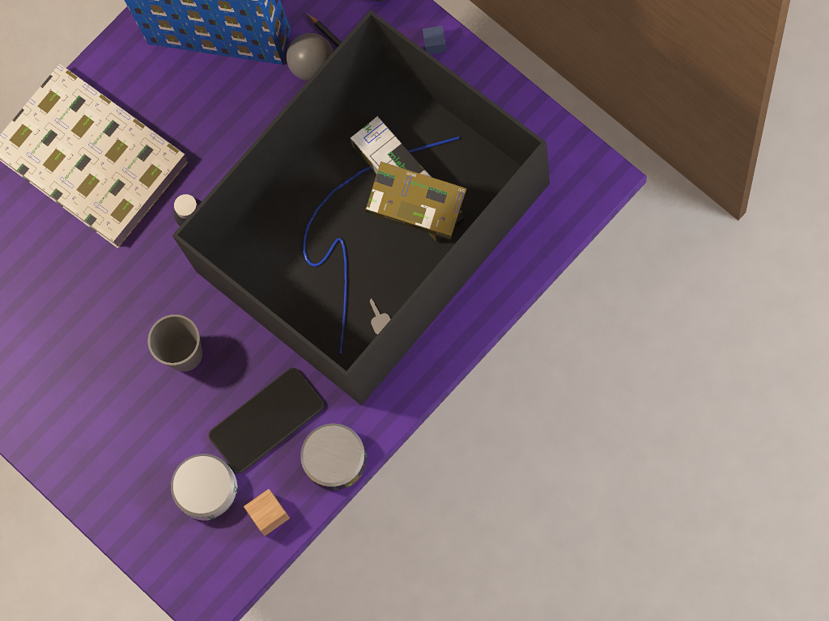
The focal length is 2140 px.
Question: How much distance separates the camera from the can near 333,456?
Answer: 9.2 feet or so.

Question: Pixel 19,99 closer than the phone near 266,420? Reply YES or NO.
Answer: NO

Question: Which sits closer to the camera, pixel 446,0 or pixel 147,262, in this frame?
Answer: Pixel 147,262.

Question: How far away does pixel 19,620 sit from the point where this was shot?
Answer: 11.9 feet, roughly.

